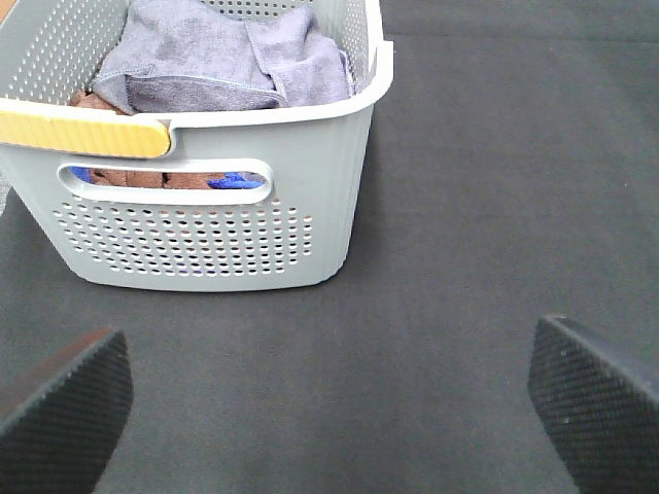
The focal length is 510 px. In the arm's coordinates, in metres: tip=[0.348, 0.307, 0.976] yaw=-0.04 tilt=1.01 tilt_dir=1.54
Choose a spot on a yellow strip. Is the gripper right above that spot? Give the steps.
Yellow strip: at (83, 132)
Where the gripper would land: below the image
Offset right in the image ~ -0.122 m
Offset up in the image ~ 0.145 m
Image right, in the arm's axes = (cos(yaw), sin(yaw)) = (cos(-0.04), sin(-0.04)) = (0.999, -0.040)
Image up, in the arm's axes = (-sin(yaw), cos(yaw)) = (0.040, 0.999)
Move = offset right * image right + offset up * image up = -0.122 * (0.999, -0.040) + 0.145 * (0.040, 0.999) = (-0.116, 0.150) m
Target = tip + move = (0.348, 0.307) + (-0.116, 0.150) = (0.232, 0.457) m
Length of the move = sqrt((-0.116)**2 + 0.150**2) = 0.190 m
Lined up (within 0.02 m)? 0.190 >= 0.02, so no
